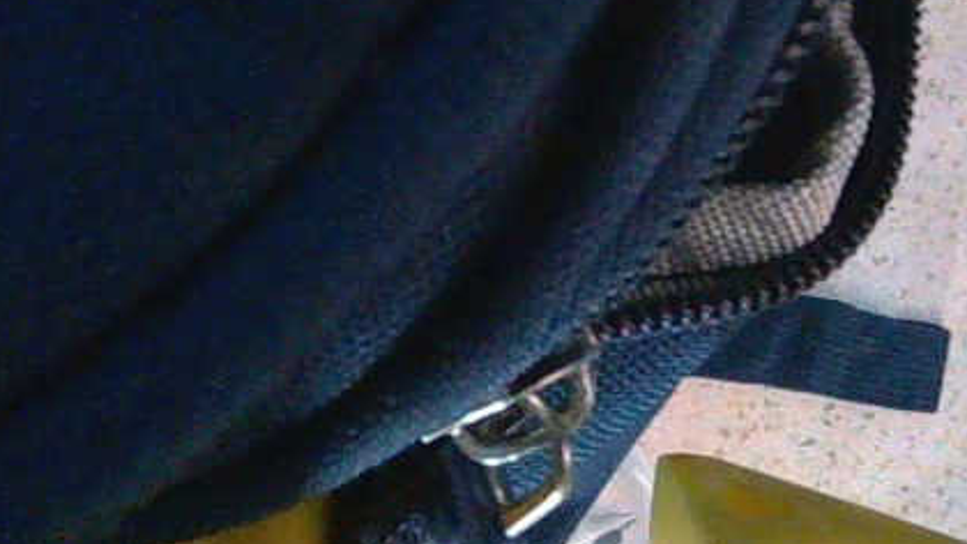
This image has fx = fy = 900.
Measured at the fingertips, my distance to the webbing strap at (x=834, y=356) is 17.5 centimeters.
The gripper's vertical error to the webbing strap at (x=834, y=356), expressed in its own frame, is 8.1 centimeters down.
